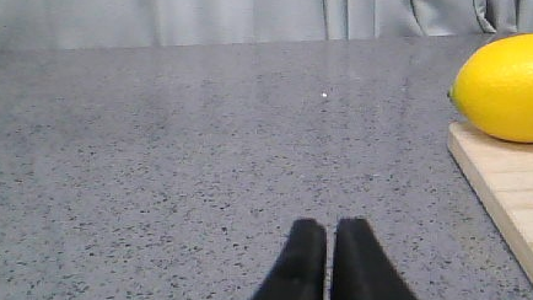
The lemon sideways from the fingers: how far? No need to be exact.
Right 12 cm

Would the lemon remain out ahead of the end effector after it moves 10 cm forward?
Yes

